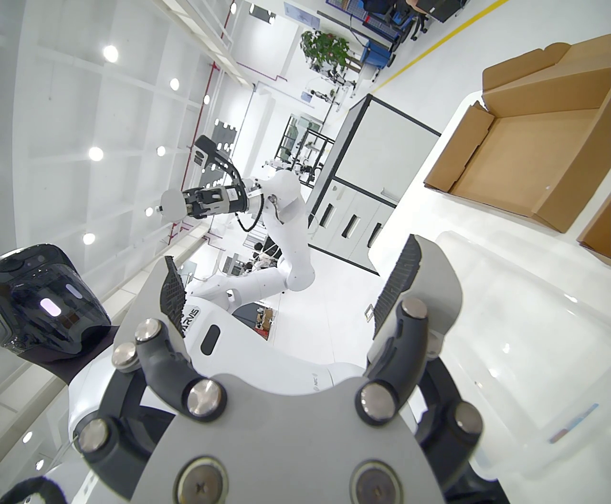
Find the real distance, not the image one, between point (232, 227) and point (67, 246). (in meters) 3.17 metres.
Tell me how far into the scene point (232, 227) sits, measured from the camera. (in meters) 5.91 metres.
Which object has the greater depth, point (519, 25) or point (184, 95)? Point (184, 95).
Work out how far point (442, 269) is from the camera's viewpoint. (in meters) 0.08 metres.
